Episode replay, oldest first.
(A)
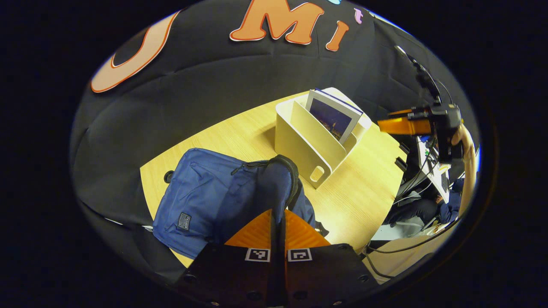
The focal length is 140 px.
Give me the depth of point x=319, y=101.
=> 350 mm
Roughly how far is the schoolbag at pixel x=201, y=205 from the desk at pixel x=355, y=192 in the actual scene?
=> 477 mm
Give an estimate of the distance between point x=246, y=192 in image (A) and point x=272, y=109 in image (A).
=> 505 mm
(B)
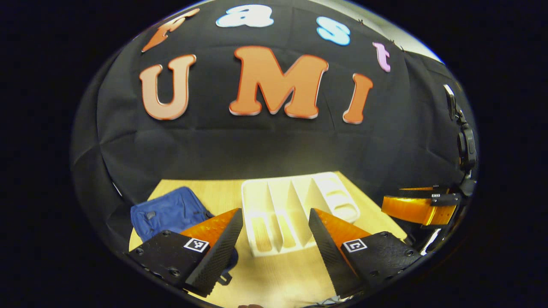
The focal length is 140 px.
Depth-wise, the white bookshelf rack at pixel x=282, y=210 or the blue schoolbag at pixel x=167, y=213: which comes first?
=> the blue schoolbag
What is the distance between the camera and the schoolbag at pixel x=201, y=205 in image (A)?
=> 274 mm
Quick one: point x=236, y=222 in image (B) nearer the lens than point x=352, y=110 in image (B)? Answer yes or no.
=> yes
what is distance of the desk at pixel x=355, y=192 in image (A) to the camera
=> 403 mm
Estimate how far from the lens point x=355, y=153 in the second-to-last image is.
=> 506 mm
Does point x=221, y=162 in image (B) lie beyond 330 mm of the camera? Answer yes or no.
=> yes
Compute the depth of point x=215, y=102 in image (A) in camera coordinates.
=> 451 mm
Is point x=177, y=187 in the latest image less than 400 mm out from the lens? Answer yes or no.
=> no
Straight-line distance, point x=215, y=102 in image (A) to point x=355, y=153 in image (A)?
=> 611 mm
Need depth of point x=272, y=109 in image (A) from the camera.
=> 652 mm
